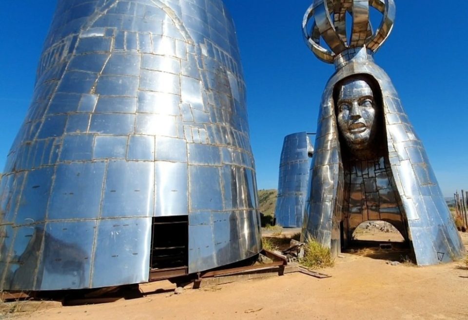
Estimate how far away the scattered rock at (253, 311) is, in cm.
514.5
